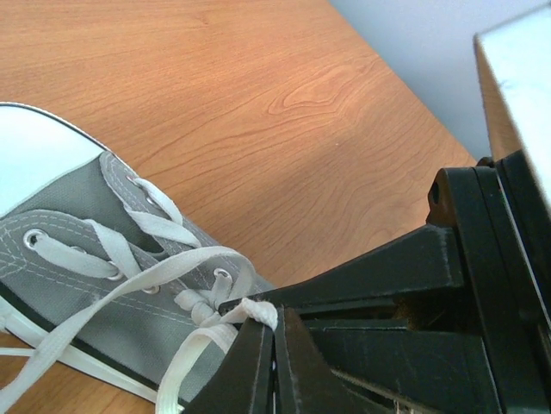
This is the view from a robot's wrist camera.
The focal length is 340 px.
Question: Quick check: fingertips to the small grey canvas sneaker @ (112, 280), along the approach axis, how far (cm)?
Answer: Approximately 4.6 cm

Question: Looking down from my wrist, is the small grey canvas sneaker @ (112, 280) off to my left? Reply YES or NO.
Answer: YES

